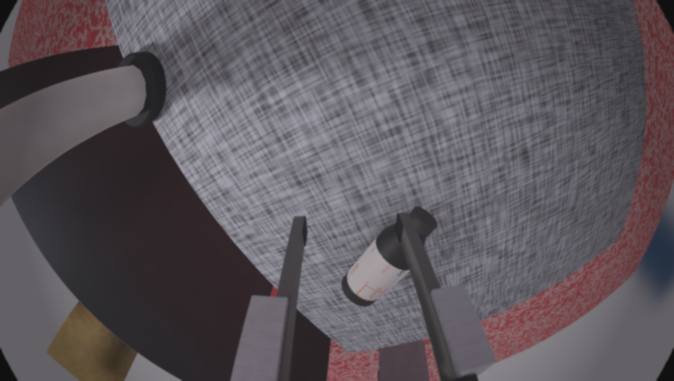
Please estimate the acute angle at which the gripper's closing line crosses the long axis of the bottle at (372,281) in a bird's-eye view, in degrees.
62
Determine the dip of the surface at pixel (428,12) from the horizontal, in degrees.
0
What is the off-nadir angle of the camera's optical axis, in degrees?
30
